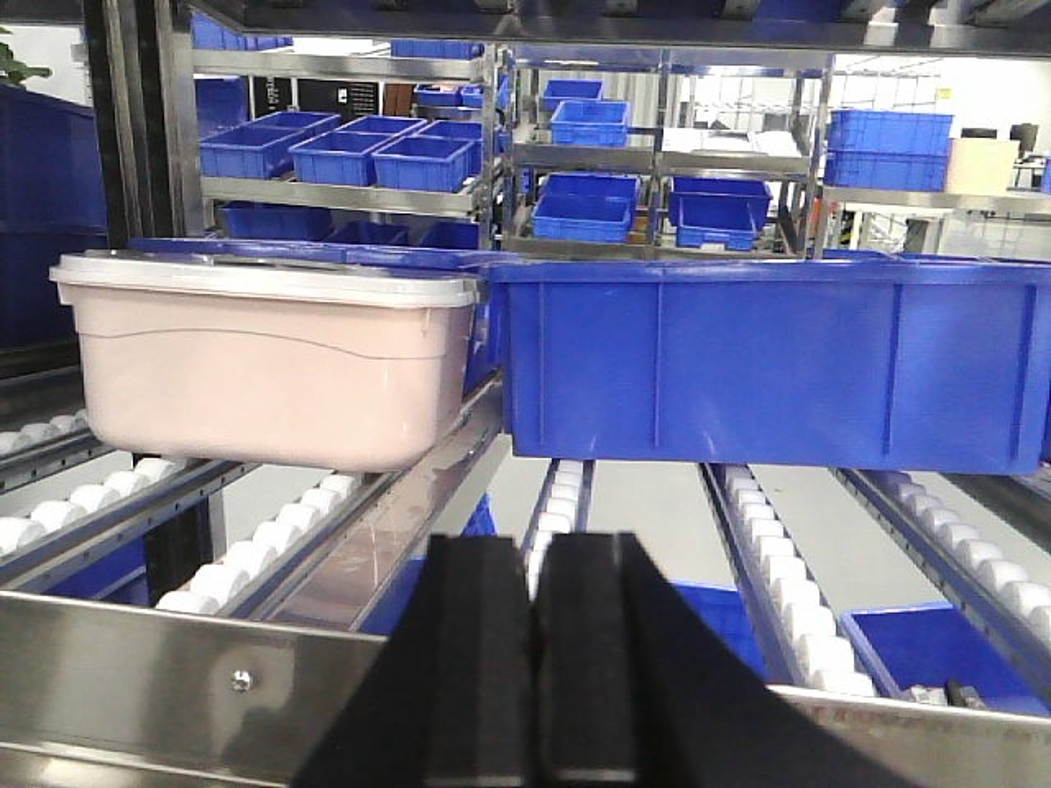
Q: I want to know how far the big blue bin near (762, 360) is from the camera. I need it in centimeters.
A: About 67.1 cm from the camera.
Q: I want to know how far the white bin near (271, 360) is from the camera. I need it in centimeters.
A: About 59.7 cm from the camera.
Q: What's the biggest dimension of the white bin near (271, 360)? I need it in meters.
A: About 0.290 m, I think.
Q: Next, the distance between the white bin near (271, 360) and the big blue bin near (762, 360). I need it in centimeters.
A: roughly 38.9 cm
